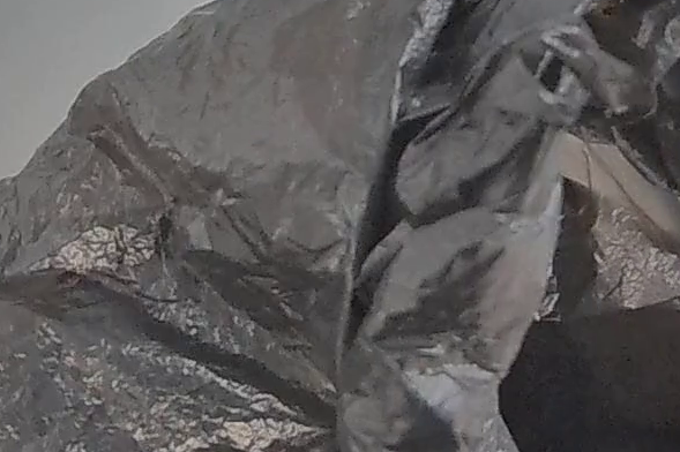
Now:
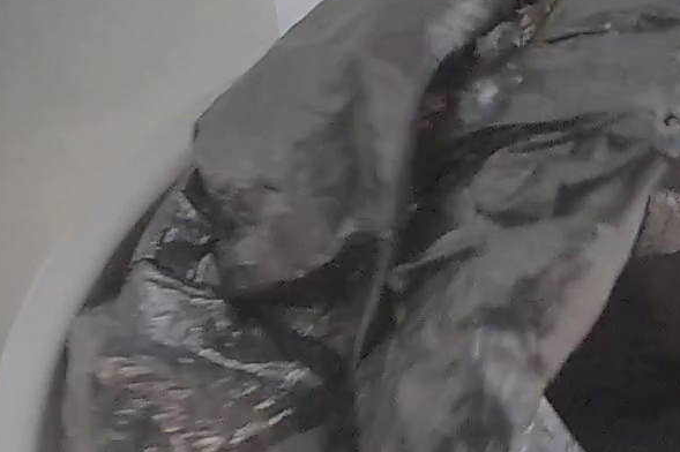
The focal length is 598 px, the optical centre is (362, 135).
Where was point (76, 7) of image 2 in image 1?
[15, 103]
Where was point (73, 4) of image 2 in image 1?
[11, 99]
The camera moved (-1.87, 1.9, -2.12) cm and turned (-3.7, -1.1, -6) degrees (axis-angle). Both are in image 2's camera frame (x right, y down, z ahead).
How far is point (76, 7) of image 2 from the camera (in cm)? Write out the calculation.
In image 1: (15, 103)
Lens distortion: too large to triangulate
Depth by eye ~ 36.3 cm
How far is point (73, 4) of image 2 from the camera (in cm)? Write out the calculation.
In image 1: (11, 99)
Lens distortion: too large to triangulate
Depth by eye ~ 36.3 cm
